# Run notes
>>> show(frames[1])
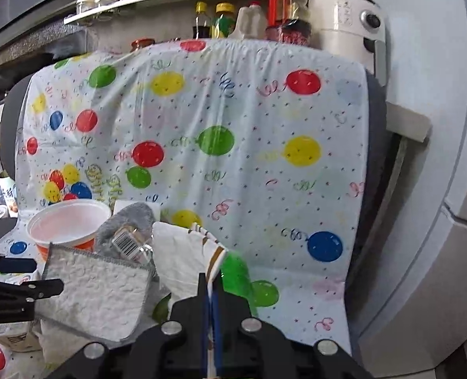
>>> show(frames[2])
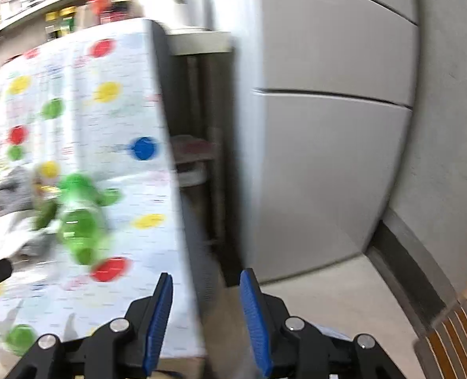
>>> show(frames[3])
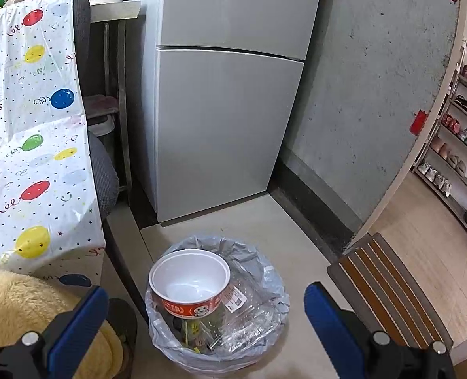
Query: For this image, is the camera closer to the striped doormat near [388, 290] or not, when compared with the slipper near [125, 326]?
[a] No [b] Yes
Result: a
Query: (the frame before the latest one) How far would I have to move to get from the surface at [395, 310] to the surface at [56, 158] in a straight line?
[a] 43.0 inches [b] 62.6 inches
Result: a
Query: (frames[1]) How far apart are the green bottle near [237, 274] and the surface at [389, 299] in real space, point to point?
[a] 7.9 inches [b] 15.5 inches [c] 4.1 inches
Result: b
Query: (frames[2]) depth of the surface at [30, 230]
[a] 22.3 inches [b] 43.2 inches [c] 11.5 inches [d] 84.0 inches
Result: c
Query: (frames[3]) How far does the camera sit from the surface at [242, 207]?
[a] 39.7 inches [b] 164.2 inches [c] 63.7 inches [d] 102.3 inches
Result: a
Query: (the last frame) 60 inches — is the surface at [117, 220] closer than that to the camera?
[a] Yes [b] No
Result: a
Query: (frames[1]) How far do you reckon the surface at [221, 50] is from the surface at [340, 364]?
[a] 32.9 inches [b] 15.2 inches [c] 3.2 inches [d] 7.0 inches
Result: b
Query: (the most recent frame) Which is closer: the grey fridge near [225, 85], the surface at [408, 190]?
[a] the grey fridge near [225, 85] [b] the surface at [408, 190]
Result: a
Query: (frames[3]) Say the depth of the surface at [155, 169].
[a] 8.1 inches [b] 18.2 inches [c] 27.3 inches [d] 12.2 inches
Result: c
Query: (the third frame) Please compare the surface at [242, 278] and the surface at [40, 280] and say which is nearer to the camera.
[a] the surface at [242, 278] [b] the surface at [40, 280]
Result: b
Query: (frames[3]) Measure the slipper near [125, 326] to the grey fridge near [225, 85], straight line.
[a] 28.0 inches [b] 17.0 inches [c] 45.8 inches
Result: a
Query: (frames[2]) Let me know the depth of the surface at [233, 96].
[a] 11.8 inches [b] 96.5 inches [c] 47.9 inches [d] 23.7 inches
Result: d
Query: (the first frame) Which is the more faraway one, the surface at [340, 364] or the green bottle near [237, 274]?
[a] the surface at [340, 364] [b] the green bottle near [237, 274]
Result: b
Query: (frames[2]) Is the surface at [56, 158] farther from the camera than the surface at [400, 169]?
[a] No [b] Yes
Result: a
